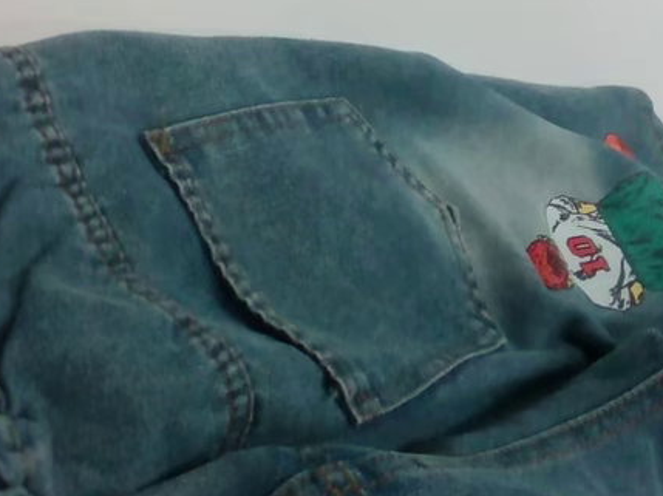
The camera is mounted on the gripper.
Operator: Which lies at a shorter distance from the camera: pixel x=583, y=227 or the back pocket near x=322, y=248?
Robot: the back pocket near x=322, y=248
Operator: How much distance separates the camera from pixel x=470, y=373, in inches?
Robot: Looks like 12.6 in.
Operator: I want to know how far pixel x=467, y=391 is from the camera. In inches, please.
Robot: The depth is 12.3 in.
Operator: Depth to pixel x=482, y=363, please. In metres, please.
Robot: The depth is 0.327 m.
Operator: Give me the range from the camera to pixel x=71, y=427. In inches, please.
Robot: About 8.3 in.
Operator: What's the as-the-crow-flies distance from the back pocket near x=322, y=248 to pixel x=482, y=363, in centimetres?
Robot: 6.8 cm or so.
